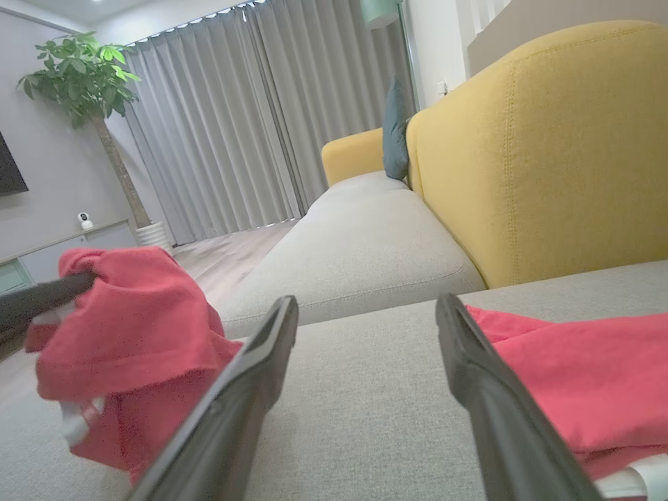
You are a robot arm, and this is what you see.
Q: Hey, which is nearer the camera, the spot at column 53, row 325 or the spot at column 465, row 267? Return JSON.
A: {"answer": "spot at column 53, row 325"}
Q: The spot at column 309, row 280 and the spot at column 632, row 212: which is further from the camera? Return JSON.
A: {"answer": "spot at column 309, row 280"}
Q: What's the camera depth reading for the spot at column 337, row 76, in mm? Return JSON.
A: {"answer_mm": 3568}
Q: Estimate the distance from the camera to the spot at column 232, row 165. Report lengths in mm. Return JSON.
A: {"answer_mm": 3909}
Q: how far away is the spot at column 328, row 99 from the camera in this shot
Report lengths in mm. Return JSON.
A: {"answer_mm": 3639}
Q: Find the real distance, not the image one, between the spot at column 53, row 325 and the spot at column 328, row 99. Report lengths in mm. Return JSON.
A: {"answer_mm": 3784}
